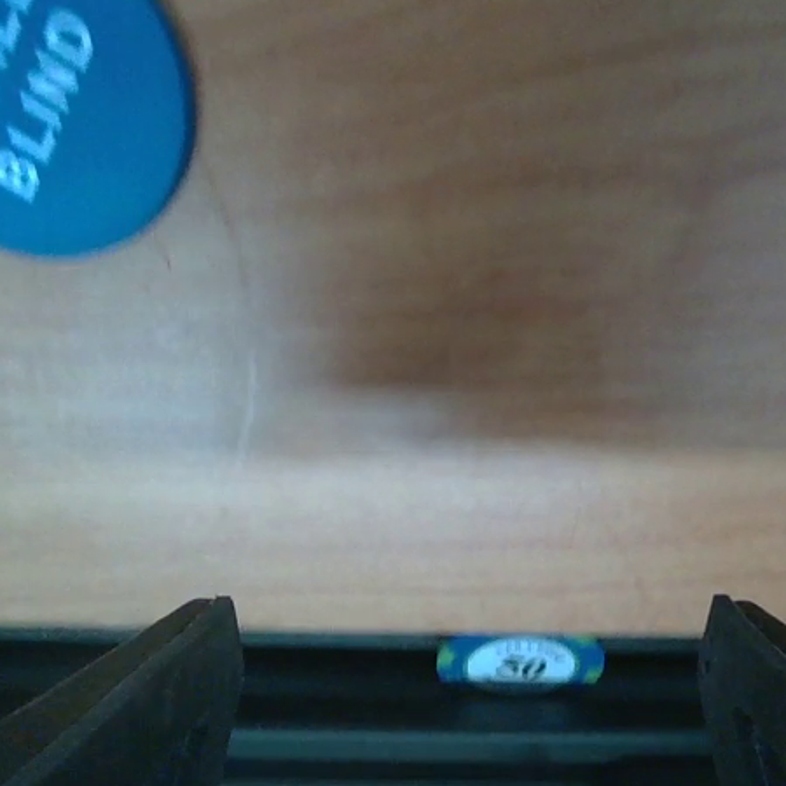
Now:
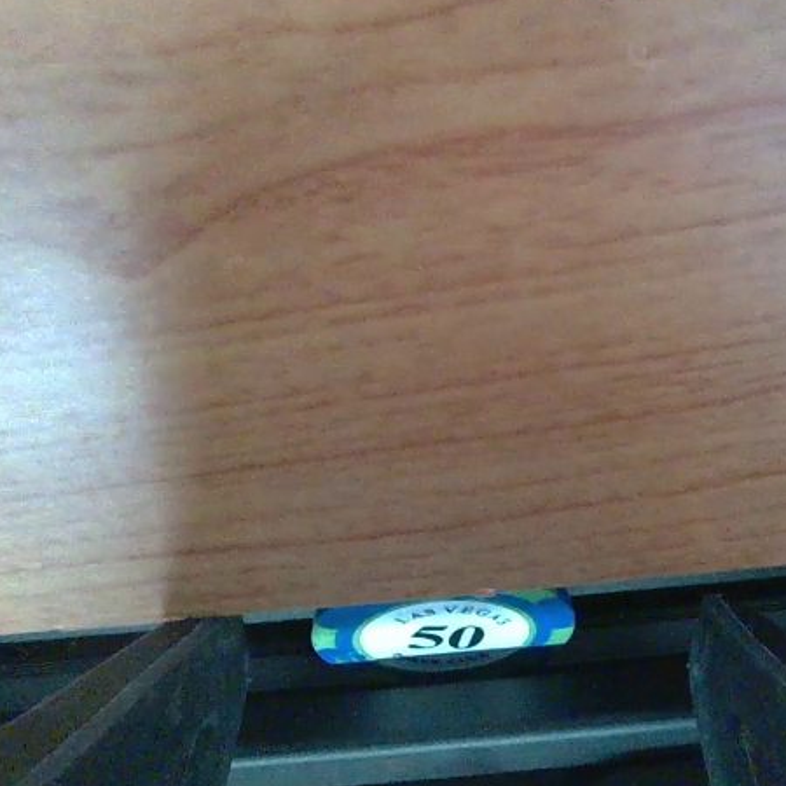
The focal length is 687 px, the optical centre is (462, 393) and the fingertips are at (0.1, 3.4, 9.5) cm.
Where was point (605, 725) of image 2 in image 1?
[617, 732]
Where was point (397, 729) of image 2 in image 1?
[476, 725]
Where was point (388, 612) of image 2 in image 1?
[491, 644]
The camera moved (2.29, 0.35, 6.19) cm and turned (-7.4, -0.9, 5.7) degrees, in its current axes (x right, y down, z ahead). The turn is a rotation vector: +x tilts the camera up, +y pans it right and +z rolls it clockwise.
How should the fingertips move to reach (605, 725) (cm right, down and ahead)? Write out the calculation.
Same point in image 1: (617, 732)
Lens distortion: small
With the camera's turn undone = (617, 732) rotated by (7.4, 0.9, -5.7) degrees = (647, 613)
Disparity in y = 613 - 725 = -112 px
Pixels from centre = 613 - 393 = 220 px
Depth = (focal length · move down - pixels from centre · move ahead) / disparity = (687 · 0.35 - 220 · 6.19) / (-112) = (240.45 - 1361.8) / (-112) = -1121.35 / (-112) = 10.0 cm
Right of the camera = (x - centre x) · depth / focal length = (605 - 462) · 10.0 / 687 = 2.1 cm
Down from the camera = (y - centre y) · depth / focal length = (725 - 393) · 10.0 / 687 = 4.8 cm
From the fingertips = (right, down, depth) - fingertips = (2.1, 4.8, 10.0) - (0.1, 3.4, 9.5) = (2.0, 1.4, 0.5) cm
Between the fingers? maybe
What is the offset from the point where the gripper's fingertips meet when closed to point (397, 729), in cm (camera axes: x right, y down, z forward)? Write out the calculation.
Same point in image 1: (476, 725)
Lens distortion: small
With the camera's turn undone = (476, 725) rotated by (7.4, 0.9, -5.7) degrees = (513, 618)
Disparity in x = 513 - 397 = 116 px
Pixels from centre = 513 - 462 = 51 px
Depth = (focal length · move right - pixels from centre · move ahead) / disparity = (687 · 2.29 - 51 · 6.19) / 116 = (1573.23 - 315.69) / 116 = 1257.54 / 116 = 10.8 cm
Right of the camera = (x - centre x) · depth / focal length = (397 - 462) · 10.8 / 687 = -1.0 cm
Down from the camera = (y - centre y) · depth / focal length = (729 - 393) · 10.8 / 687 = 5.3 cm
From the fingertips = (right, down, depth) - fingertips = (-1.0, 5.3, 10.8) - (0.1, 3.4, 9.5) = (-1.1, 1.9, 1.3) cm
Between the fingers? no
